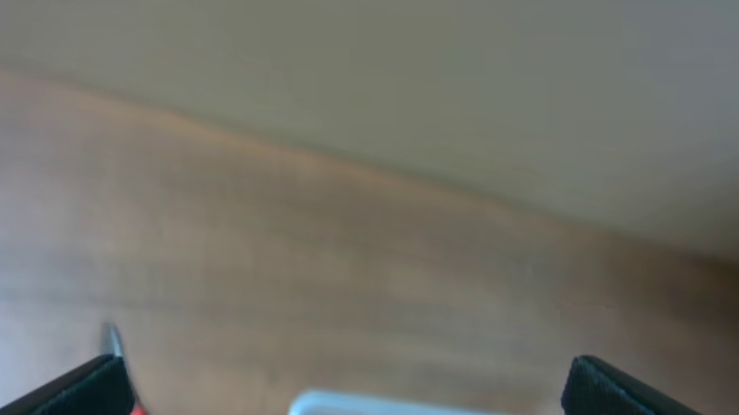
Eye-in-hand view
**Question:** whats closer to the camera the surface at (466, 164) or the surface at (689, 307)
**Answer:** The nearer one is the surface at (466, 164).

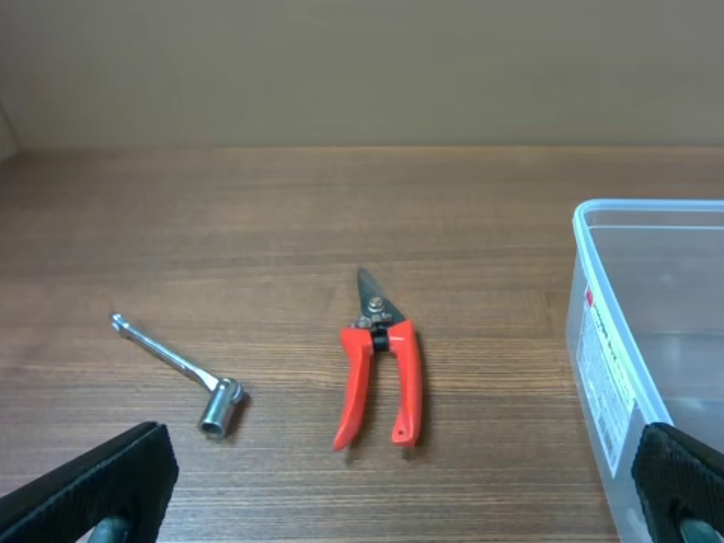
**Question:** whats closer to the camera the surface at (563, 356) or the surface at (47, 162)
**Answer:** The nearer one is the surface at (563, 356).

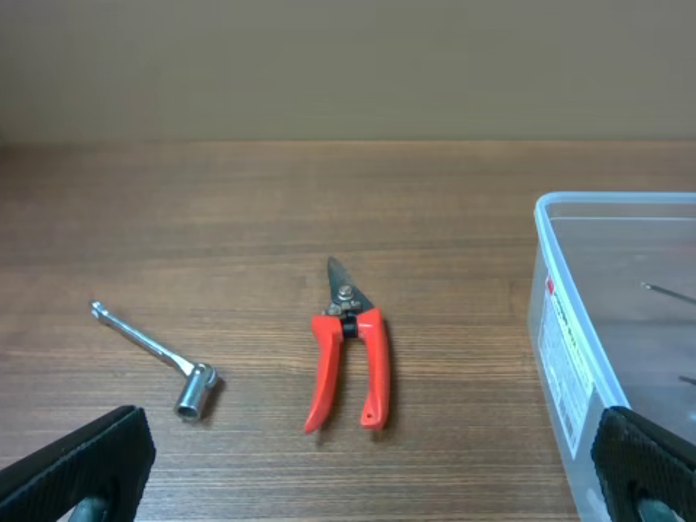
**Question:** whats closer to the camera the surface at (666, 296) or the surface at (45, 86)
**Answer:** The nearer one is the surface at (666, 296).

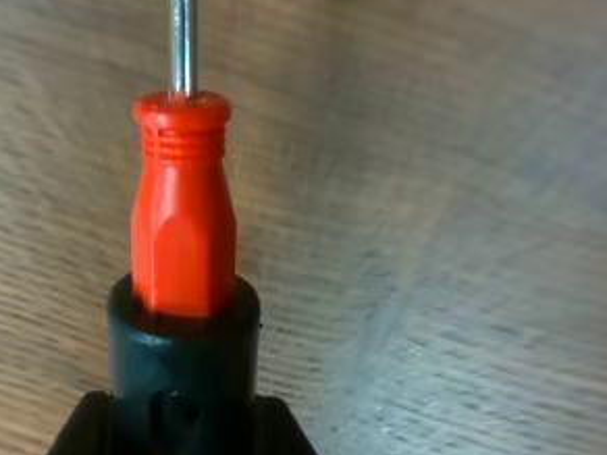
**Question:** whats closer to the camera the surface at (603, 414) or the surface at (314, 127)
**Answer:** The nearer one is the surface at (314, 127).

